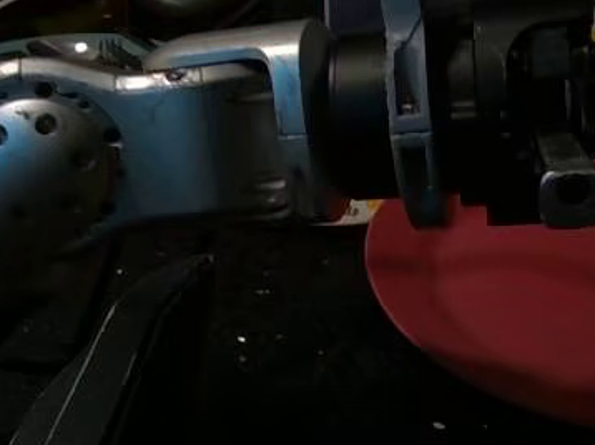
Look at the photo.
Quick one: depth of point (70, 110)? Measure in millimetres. About 175 millimetres from the camera.
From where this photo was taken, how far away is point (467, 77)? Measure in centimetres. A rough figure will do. Approximately 16 centimetres.
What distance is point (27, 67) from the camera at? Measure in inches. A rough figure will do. Its depth is about 7 inches.
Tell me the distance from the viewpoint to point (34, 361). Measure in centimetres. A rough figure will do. Point (34, 361) sits about 29 centimetres away.
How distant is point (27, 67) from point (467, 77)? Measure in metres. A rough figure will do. They're about 0.11 metres apart.
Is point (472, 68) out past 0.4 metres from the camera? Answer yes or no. No
